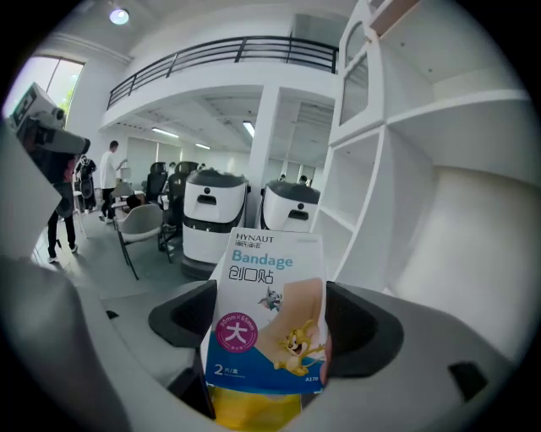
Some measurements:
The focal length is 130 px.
- I'm trying to figure out if the surface at 172,138 or the small package at 267,310 is closer to the camera. Which?
= small package at 267,310
- Which one's nearer, the surface at 348,270 or the surface at 319,209?
= surface at 348,270
- what depth is the surface at 373,193 at
Give it in inches.
= 8.9
- need distance the small package at 267,310 to the surface at 236,307
Give it in inches.
= 1.0
- More than 1.8 inches between the camera and the surface at 236,307?
= yes
- Would you say the surface at 372,162 lies more than 10 inches from where the camera is?
= yes
